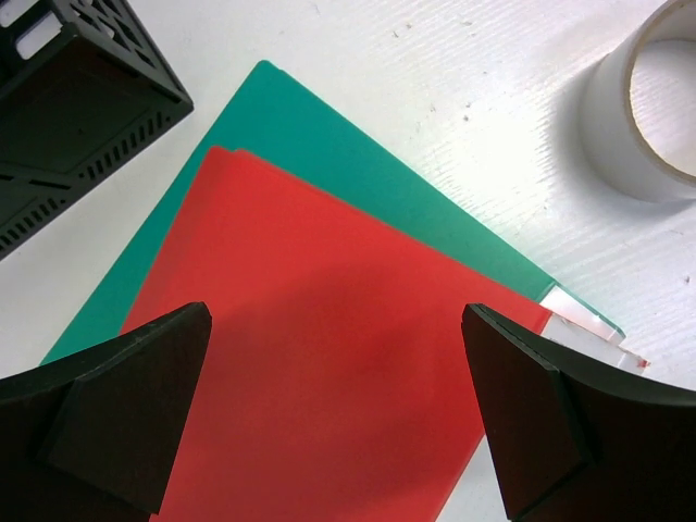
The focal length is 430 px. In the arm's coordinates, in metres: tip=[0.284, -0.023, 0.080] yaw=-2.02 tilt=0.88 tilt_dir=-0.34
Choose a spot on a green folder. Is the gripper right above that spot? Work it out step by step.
Green folder: pixel (274, 119)
Where the gripper would land: (359, 296)
Error right in the image ≈ -0.049 m
Error up in the image ≈ 0.099 m
Image right, in the arm's axes = (cos(yaw), sin(yaw)) = (cos(-2.02), sin(-2.02)) = (-0.434, -0.901)
Image up, in the arm's axes = (-sin(yaw), cos(yaw)) = (0.901, -0.434)
Move = error right × image right + error up × image up = -0.049 × (-0.434, -0.901) + 0.099 × (0.901, -0.434) = (0.110, 0.001) m
Target = tip + move = (0.284, -0.023) + (0.110, 0.001) = (0.394, -0.022) m
Distance to move = √(0.110² + 0.001²) = 0.110 m
Lined up (within 0.02 m)? 0.110 ≥ 0.02, so no
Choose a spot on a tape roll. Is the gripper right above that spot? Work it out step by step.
Tape roll: pixel (622, 157)
Where the gripper would land: (359, 296)
Error right in the image ≈ 0.120 m
Error up in the image ≈ 0.064 m
Image right, in the arm's axes = (cos(yaw), sin(yaw)) = (cos(-2.02), sin(-2.02)) = (-0.434, -0.901)
Image up, in the arm's axes = (-sin(yaw), cos(yaw)) = (0.901, -0.434)
Move = error right × image right + error up × image up = 0.120 × (-0.434, -0.901) + 0.064 × (0.901, -0.434) = (0.006, -0.136) m
Target = tip + move = (0.284, -0.023) + (0.006, -0.136) = (0.290, -0.159) m
Distance to move = √(0.006² + (-0.136)²) = 0.136 m
Lined up (within 0.02 m)? 0.136 ≥ 0.02, so no
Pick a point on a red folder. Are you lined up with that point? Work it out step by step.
Red folder: pixel (334, 412)
Where the gripper would land: (359, 296)
Error right in the image ≈ -0.013 m
Error up in the image ≈ -0.060 m
Image right, in the arm's axes = (cos(yaw), sin(yaw)) = (cos(-2.02), sin(-2.02)) = (-0.434, -0.901)
Image up, in the arm's axes = (-sin(yaw), cos(yaw)) = (0.901, -0.434)
Move = error right × image right + error up × image up = -0.013 × (-0.434, -0.901) + (-0.060) × (0.901, -0.434) = (-0.048, 0.038) m
Target = tip + move = (0.284, -0.023) + (-0.048, 0.038) = (0.236, 0.015) m
Distance to move = √((-0.048)² + 0.038²) = 0.061 m
Lined up (within 0.02 m)? 0.061 ≥ 0.02, so no
